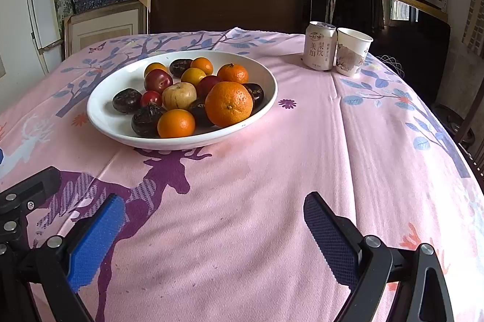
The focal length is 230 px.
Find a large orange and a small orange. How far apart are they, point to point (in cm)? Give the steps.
Large orange: pixel (228, 101), depth ≈ 20.9 cm
Small orange: pixel (176, 124), depth ≈ 21.4 cm
Difference across the image ≈ 5.4 cm
Depth difference = 21.4 − 20.9 = 0.5 cm
Straight-line distance = √(difference across the image² + depth difference²) = √(5.4² + 0.5²) = 5.4 cm
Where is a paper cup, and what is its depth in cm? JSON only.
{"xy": [354, 44], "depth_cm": 32.5}
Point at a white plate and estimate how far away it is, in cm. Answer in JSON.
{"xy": [99, 106], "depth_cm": 27.4}
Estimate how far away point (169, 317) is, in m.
0.11
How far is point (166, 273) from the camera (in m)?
0.14
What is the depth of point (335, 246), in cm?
7.4
